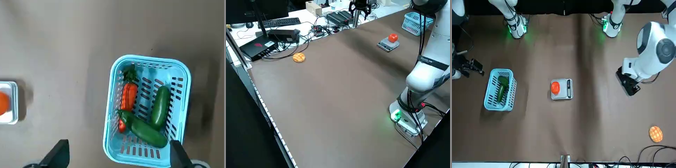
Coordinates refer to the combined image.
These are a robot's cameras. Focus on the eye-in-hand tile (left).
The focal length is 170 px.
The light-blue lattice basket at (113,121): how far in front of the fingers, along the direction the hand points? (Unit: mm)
322 millimeters

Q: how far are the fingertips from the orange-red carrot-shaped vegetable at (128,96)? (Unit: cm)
38.4 centimeters

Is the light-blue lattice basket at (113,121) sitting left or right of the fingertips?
left

